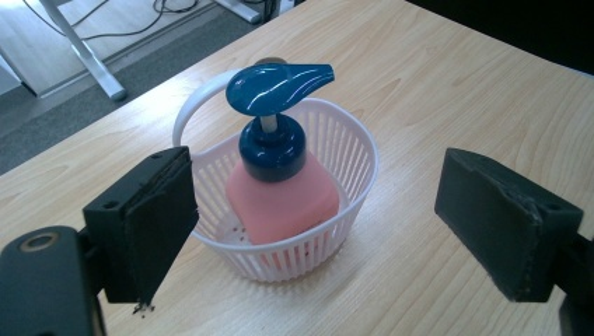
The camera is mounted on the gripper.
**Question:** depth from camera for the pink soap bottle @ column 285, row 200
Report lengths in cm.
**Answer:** 18 cm

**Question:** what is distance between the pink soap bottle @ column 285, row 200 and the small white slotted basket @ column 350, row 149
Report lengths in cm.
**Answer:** 8 cm

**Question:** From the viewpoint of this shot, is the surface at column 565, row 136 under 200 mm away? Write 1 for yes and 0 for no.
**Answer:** 0

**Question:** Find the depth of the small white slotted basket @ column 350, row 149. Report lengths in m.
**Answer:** 0.24 m

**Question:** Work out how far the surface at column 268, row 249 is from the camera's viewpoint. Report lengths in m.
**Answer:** 0.17 m

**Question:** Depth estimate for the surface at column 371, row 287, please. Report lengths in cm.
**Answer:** 25 cm

